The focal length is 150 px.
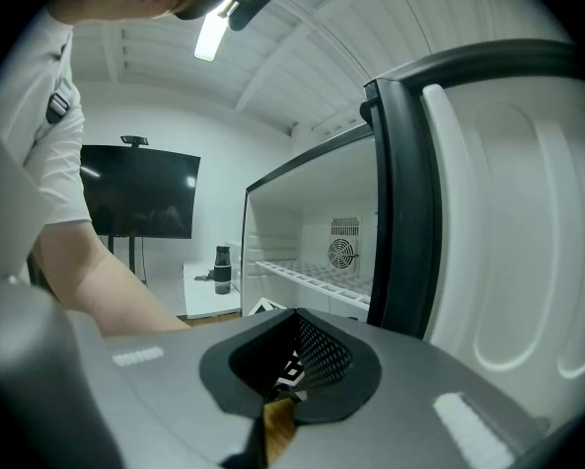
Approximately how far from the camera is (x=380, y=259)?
0.087 m

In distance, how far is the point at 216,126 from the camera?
153.1 centimetres

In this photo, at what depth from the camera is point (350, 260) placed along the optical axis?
0.370 metres

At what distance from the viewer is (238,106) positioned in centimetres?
157.9

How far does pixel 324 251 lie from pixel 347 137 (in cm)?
34.2

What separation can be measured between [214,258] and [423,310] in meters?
1.796

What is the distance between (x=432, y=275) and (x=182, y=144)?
2.095 meters

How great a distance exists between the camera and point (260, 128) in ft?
6.243

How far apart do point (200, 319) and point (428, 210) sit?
2.321 ft

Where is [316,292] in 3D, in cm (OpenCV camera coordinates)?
(7.8, 19.4, 47.3)

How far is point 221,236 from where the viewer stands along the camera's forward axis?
5.320 feet

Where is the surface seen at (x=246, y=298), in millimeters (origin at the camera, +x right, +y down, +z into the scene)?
(-141, 194, 421)

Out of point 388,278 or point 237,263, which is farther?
point 237,263

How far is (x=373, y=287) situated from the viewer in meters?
0.090

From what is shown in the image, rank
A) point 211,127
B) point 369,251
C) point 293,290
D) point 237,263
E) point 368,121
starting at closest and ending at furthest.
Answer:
point 368,121, point 369,251, point 293,290, point 237,263, point 211,127

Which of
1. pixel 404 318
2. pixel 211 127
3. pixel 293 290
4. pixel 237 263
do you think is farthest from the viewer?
pixel 211 127

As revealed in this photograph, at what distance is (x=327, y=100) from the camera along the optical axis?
5.222 ft

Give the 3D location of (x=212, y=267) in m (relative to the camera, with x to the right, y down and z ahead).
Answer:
(-0.734, 0.297, 1.261)

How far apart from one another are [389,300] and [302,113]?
2620mm

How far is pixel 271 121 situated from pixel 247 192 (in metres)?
2.269

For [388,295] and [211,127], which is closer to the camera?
[388,295]

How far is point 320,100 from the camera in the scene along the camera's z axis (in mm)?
1606

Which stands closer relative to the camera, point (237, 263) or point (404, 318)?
point (404, 318)
